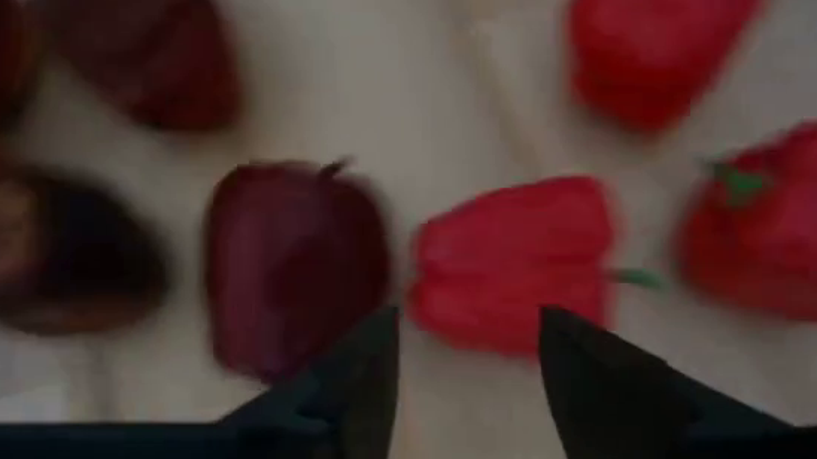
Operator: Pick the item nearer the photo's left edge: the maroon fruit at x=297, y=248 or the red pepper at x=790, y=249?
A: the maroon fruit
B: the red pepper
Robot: A
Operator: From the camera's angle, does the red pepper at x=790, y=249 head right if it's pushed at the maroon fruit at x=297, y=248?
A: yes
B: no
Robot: B
